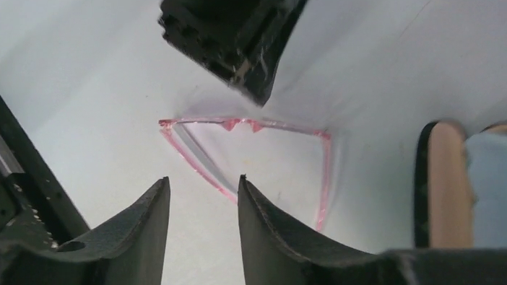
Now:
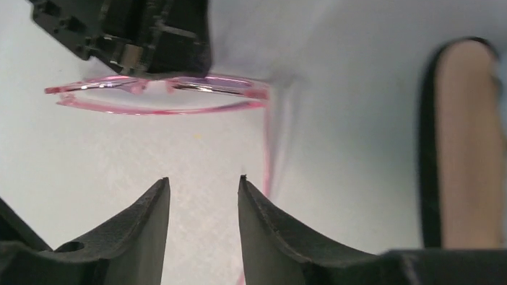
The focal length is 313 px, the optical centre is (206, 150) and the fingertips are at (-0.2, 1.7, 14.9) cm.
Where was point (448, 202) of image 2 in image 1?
[433, 237]
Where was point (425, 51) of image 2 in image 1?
[420, 126]
